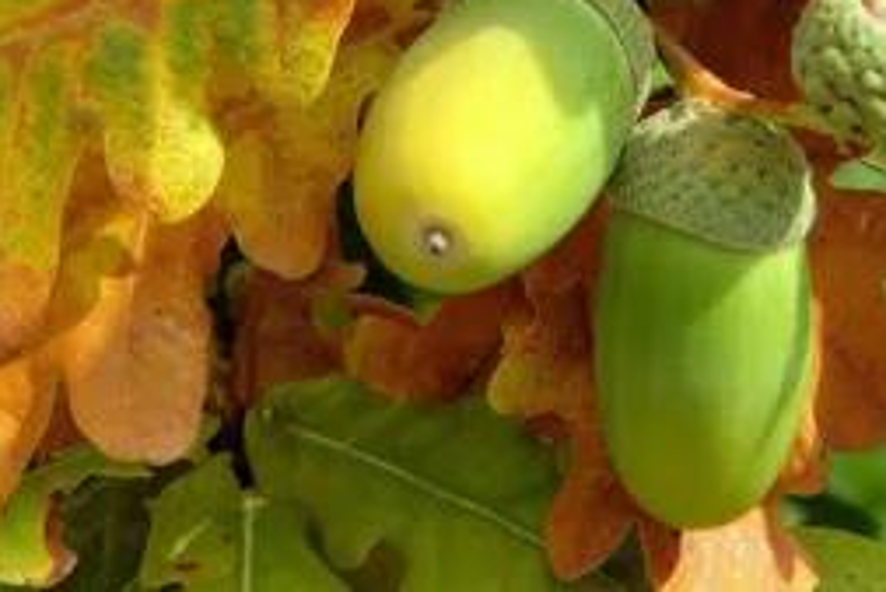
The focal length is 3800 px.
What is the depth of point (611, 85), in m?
0.285
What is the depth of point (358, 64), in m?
0.309
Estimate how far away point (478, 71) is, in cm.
27.8
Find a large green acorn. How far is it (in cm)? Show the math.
Location: (705, 313)
Edges: (695, 527), (716, 110)
Span in the image = √((716 − 695)² + (527 − 110)²) = 418 px
Physical span ≈ 3.2 cm
Depth = focal length × physical span / span in the image = 3800 × 3.2 / 418 = 29.1 cm
